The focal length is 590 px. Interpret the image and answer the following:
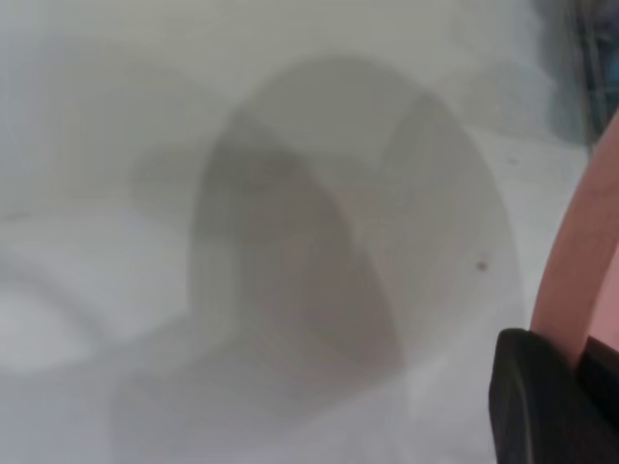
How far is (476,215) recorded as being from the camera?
29.4cm

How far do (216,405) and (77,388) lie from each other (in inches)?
1.75

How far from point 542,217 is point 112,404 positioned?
0.26 metres

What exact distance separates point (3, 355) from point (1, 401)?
11mm

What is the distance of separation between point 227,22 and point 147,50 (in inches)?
1.29

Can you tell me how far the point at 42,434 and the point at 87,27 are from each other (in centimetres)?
11.0

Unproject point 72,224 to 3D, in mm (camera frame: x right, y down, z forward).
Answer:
(-66, -4, 161)

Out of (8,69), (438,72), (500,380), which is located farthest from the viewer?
(438,72)

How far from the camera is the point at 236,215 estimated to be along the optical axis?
0.646 feet

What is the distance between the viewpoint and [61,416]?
0.16 metres

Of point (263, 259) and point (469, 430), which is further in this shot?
point (469, 430)

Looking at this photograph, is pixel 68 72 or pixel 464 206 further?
pixel 464 206

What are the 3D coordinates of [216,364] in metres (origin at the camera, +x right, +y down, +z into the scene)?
(-0.032, 0.040, 0.189)

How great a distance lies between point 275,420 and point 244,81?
0.12 metres

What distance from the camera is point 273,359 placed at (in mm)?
203

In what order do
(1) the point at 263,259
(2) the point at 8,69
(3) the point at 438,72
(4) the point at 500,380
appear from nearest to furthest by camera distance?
(4) the point at 500,380
(2) the point at 8,69
(1) the point at 263,259
(3) the point at 438,72

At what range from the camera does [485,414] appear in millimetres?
290

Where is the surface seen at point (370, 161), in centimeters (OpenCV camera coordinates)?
(2.3, -3.2, 24.4)

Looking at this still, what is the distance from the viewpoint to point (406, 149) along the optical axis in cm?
26.1

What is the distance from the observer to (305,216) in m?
0.21

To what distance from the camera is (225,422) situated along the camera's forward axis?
19.0cm

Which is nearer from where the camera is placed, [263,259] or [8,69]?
[8,69]

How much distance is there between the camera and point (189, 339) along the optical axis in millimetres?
183
